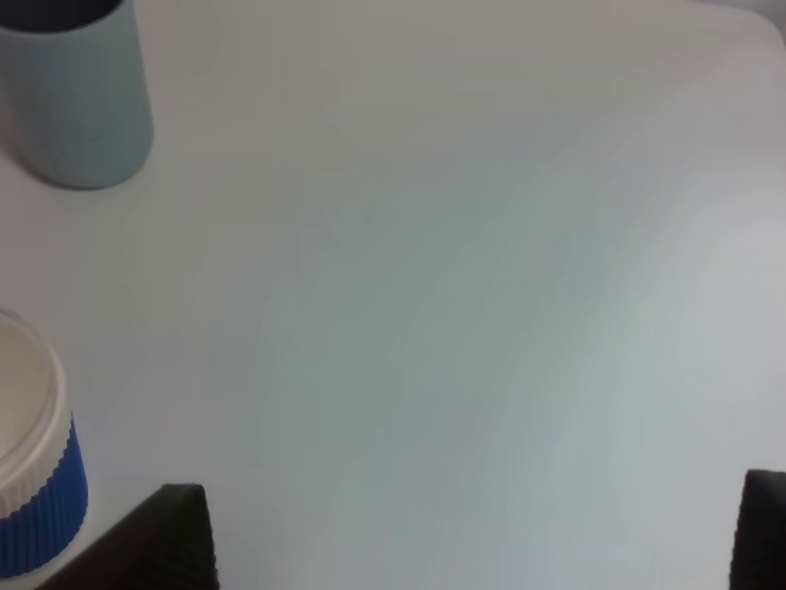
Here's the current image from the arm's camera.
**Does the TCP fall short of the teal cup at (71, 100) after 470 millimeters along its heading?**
No

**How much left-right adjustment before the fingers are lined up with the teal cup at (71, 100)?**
Maybe 7.2 inches to the left.

